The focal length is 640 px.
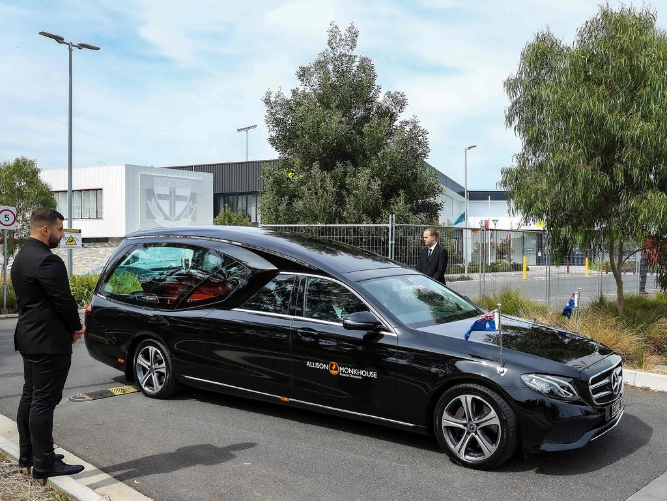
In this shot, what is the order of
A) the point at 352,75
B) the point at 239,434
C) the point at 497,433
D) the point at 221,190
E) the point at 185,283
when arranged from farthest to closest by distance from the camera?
the point at 221,190, the point at 352,75, the point at 185,283, the point at 239,434, the point at 497,433

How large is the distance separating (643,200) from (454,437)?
19.3 feet

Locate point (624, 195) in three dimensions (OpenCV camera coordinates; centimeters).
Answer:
(437, -82, 962)

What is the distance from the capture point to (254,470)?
4.81 m

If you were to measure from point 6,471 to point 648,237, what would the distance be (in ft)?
29.3

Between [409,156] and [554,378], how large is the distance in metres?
14.1

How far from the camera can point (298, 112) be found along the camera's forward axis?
1847cm

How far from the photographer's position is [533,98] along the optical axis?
1055 centimetres

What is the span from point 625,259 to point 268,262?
704 centimetres

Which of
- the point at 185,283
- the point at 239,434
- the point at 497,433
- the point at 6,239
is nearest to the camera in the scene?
the point at 497,433

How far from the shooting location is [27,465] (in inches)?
179

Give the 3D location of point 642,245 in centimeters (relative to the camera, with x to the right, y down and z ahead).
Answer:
(482, -8, 1000)

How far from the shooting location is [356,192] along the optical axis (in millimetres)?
17188

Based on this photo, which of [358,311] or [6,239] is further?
[6,239]

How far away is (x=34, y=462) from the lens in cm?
437

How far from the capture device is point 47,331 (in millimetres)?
4293

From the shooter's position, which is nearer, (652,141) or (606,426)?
(606,426)

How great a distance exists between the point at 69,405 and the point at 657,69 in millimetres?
8787

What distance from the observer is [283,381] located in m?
5.83

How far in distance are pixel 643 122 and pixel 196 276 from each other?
21.3ft

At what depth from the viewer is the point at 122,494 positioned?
4238mm

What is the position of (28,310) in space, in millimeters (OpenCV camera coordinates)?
(-2054, 406, 4328)

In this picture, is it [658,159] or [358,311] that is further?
[658,159]
